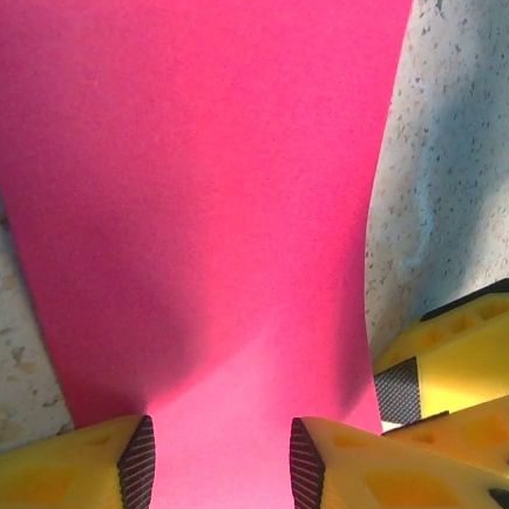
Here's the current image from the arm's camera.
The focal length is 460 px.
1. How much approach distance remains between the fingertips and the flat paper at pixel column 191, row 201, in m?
0.014 metres
